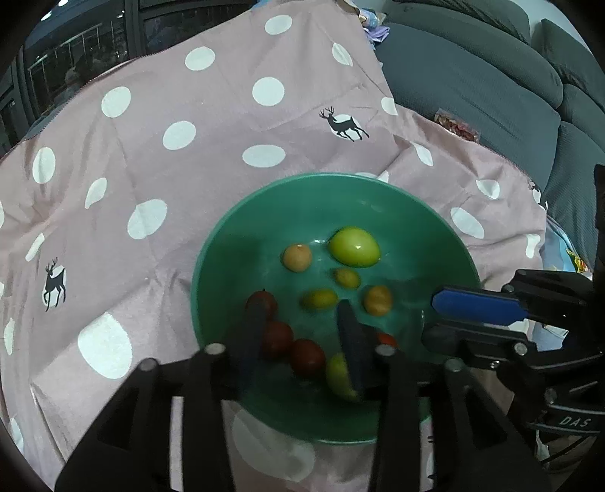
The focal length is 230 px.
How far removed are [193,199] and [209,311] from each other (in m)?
0.204

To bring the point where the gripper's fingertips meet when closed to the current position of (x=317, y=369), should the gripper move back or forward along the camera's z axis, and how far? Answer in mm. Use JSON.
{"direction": "forward", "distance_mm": 27}

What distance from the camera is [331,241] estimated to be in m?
0.223

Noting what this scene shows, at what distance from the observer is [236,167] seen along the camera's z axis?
327mm

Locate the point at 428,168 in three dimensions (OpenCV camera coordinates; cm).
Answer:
(24.7, -15.5, 38.9)

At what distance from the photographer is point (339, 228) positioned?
23.5 cm

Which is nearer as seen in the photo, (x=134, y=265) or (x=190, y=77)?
(x=134, y=265)

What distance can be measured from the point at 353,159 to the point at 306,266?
0.229 meters

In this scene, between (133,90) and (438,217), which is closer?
(438,217)

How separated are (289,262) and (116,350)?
19.9 cm

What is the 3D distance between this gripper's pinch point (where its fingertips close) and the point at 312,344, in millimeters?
55

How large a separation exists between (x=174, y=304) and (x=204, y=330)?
2.93 inches

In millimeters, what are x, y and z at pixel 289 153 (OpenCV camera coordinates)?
(-22, -152, 352)

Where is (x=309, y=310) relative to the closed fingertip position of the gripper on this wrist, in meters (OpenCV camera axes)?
(0.006, 0.022, 0.073)

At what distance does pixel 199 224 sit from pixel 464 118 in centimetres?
62.5

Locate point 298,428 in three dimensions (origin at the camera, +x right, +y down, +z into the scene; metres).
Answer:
(-0.002, 0.093, 0.092)

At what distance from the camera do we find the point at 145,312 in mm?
173

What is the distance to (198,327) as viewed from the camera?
0.381 feet

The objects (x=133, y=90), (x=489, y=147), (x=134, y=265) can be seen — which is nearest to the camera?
(x=134, y=265)

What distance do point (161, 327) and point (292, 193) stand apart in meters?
0.170

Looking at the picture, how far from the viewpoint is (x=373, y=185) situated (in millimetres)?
202

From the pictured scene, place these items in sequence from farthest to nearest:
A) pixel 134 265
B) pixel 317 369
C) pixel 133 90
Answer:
pixel 133 90 → pixel 134 265 → pixel 317 369

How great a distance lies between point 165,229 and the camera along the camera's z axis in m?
0.255

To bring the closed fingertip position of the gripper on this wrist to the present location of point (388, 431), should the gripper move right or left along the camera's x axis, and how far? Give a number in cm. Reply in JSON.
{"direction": "right", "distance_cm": 2.2}

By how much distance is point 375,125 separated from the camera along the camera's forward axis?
441 millimetres

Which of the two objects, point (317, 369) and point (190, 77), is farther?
point (190, 77)

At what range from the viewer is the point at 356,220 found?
0.229 m
